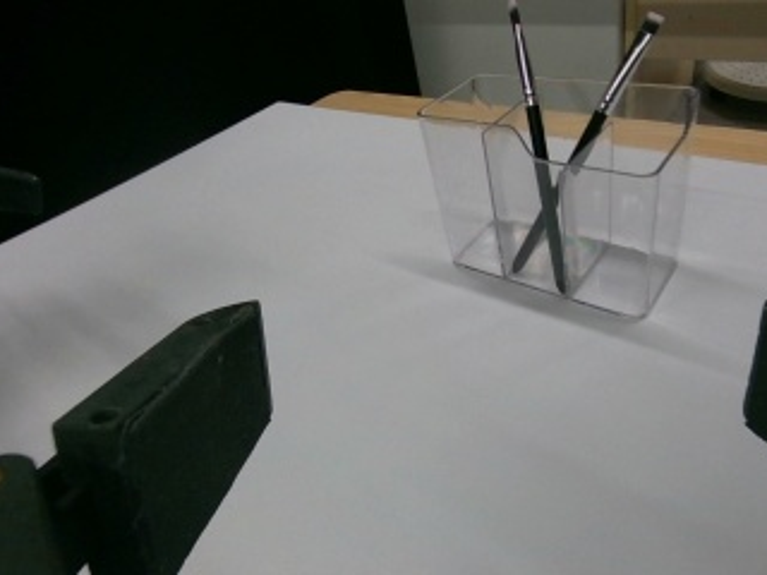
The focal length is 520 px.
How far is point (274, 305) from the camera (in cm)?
33.6
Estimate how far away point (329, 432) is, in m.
0.251
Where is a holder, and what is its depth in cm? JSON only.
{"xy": [619, 185], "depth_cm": 22.5}
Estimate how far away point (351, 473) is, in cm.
23.1
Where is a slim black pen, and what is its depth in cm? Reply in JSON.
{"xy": [574, 161], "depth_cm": 25.4}
